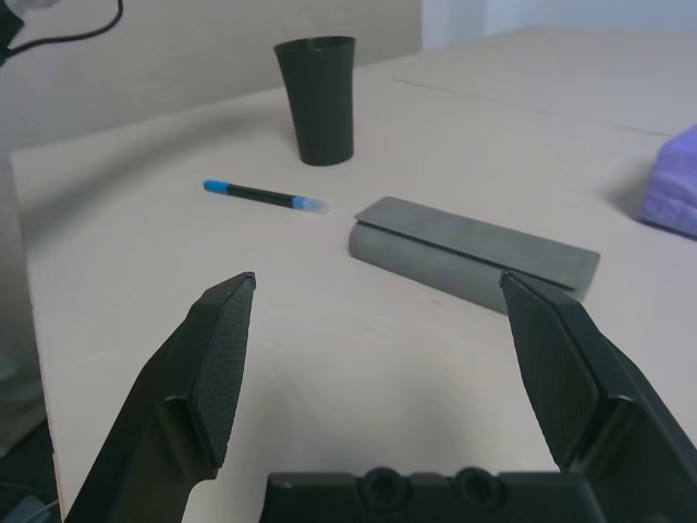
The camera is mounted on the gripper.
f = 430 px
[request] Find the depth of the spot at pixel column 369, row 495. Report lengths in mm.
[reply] roughly 61 mm
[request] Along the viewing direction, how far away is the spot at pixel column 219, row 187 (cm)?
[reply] roughly 44 cm
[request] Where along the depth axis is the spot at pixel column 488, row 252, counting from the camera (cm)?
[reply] roughly 28 cm
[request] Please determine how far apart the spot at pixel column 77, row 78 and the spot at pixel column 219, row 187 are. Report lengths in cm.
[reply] roughly 56 cm
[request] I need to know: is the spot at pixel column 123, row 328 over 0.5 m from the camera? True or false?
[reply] false
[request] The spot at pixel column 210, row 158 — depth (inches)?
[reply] roughly 21 in
